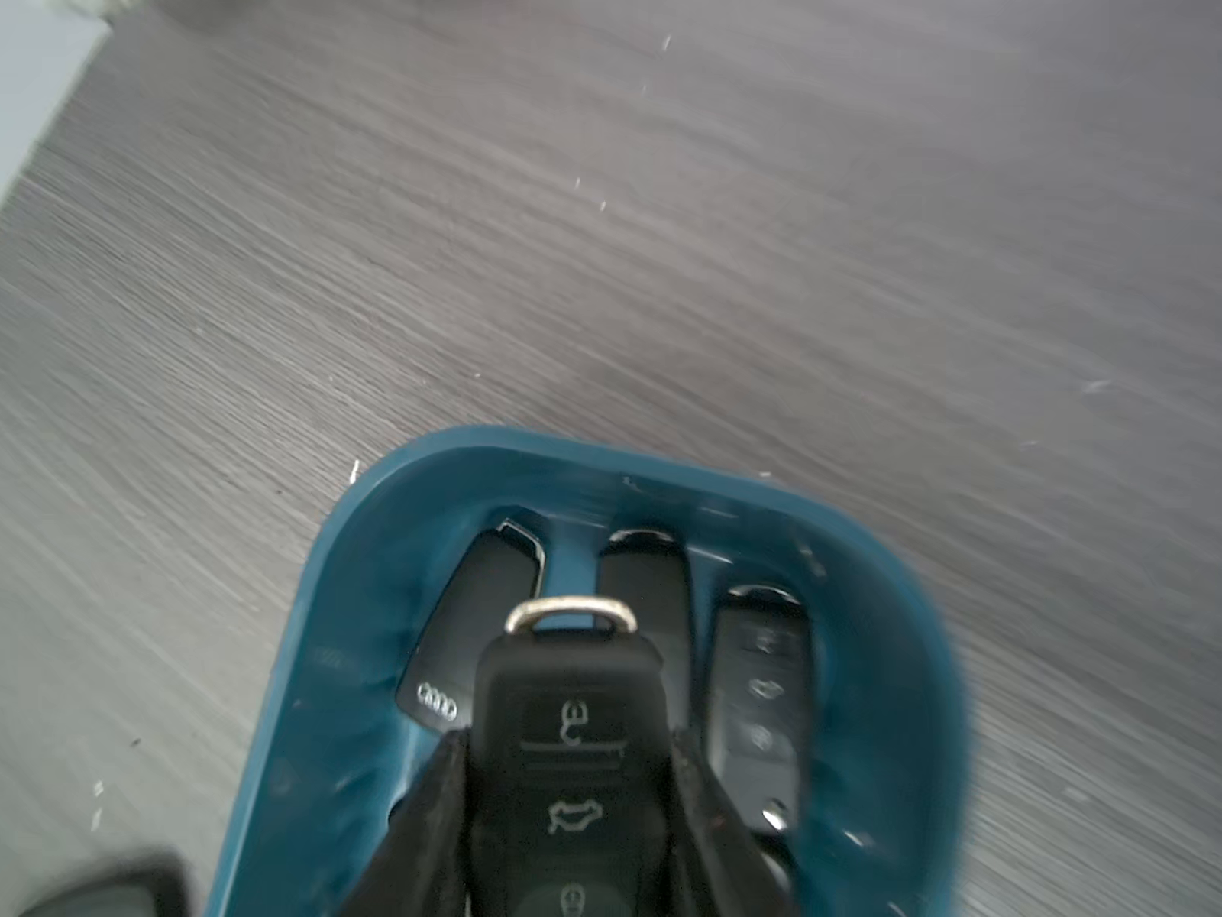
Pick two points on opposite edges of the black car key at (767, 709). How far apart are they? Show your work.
True size ≈ 3.2 cm
Opposite edges: (707, 708), (814, 711)
Apparent size = √((814 − 707)² + (711 − 708)²) = 107 px
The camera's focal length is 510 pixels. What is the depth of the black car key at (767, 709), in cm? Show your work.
Depth = focal length × true size ÷ apparent size = 510 × 3.2 ÷ 107 = 15.3 cm
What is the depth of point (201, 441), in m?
0.23
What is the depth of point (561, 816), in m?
0.08
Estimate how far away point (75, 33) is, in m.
0.28
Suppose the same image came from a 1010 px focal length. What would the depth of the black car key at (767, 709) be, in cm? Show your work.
Depth = focal length × true size ÷ apparent size = 1010 × 3.2 ÷ 107 = 30.2 cm
